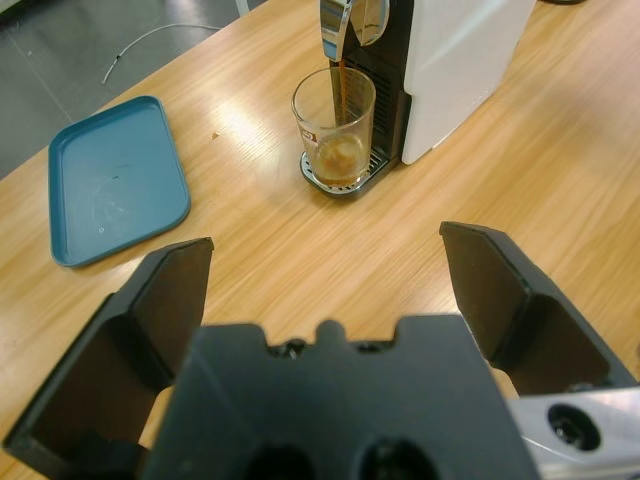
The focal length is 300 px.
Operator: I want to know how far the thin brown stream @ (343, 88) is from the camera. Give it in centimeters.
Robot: about 27.4 cm
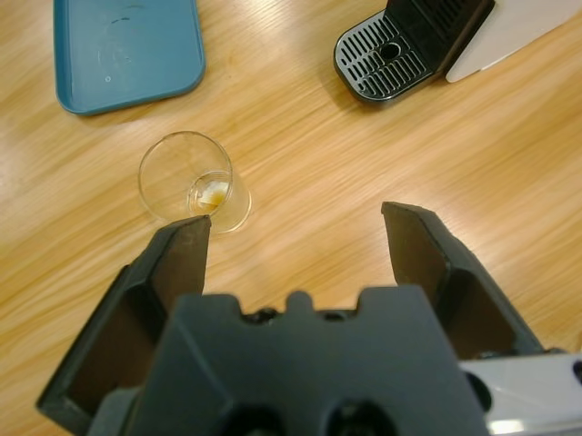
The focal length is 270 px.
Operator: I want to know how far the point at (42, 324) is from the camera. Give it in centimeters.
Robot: about 27.7 cm
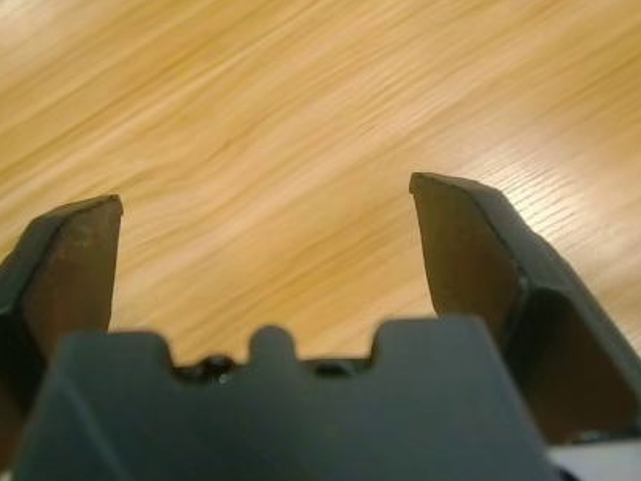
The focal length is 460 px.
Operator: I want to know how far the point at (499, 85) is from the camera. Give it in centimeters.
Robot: about 27.1 cm
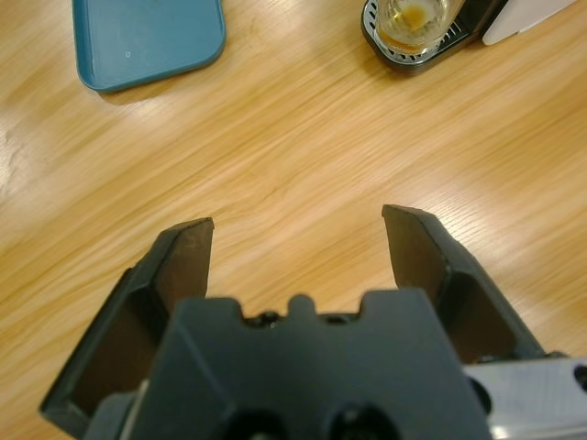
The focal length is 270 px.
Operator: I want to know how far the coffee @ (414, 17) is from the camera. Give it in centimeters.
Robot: about 20.6 cm
